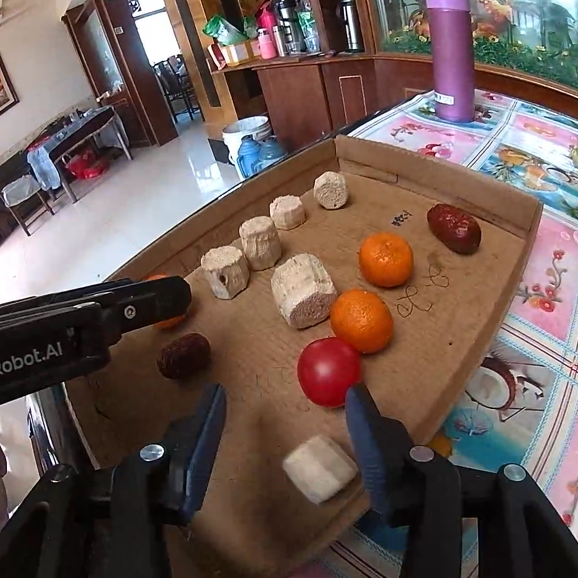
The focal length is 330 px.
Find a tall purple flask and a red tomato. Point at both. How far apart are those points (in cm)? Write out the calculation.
Tall purple flask: at (450, 51), depth ≈ 29.0 cm
Red tomato: at (328, 370), depth ≈ 13.6 cm
Difference in the image plane ≈ 41.8 cm
Depth difference = 29.0 - 13.6 = 15.4 cm
Distance = √(difference in the image plane² + depth difference²) = √(41.8² + 15.4²) = 44.5 cm
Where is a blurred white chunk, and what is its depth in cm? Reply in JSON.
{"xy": [320, 467], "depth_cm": 11.1}
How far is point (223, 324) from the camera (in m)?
0.200
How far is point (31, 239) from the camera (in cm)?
252.9
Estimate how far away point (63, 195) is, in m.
3.071
